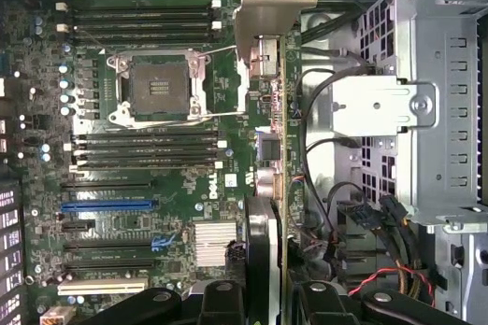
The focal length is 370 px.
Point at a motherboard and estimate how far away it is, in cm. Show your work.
Position in the image: (136, 154)
Edge pixels: (8, 159), (298, 154)
Apparent size = sqrt((298 - 8)**2 + (159 - 154)**2) = 290 px
Physical size ~ 28.1 cm
Depth = focal length * physical size / apparent size = 370 * 28.1 / 290 = 35.9 cm
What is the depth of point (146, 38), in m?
0.354
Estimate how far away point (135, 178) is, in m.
0.360
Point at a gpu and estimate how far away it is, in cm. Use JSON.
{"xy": [265, 238], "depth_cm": 13.3}
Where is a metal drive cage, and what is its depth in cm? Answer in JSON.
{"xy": [445, 107], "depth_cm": 28.9}
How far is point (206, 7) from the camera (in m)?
0.353
